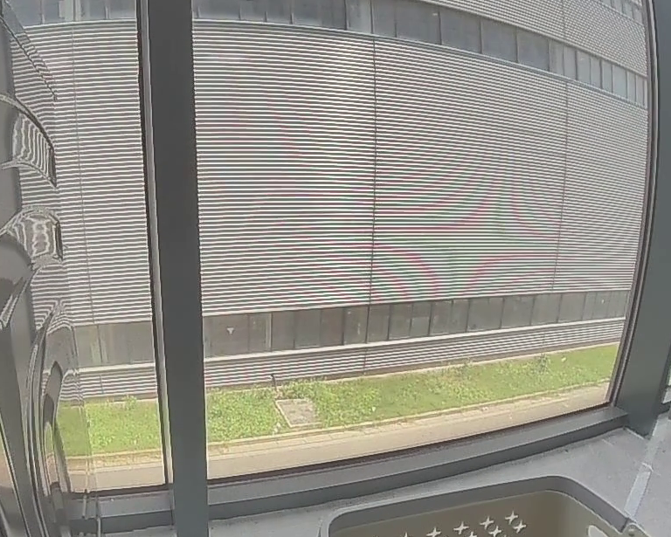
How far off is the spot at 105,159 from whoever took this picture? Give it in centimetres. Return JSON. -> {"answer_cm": 70.3}
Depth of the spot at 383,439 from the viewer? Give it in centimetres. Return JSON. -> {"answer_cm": 108.8}
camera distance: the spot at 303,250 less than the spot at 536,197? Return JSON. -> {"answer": true}
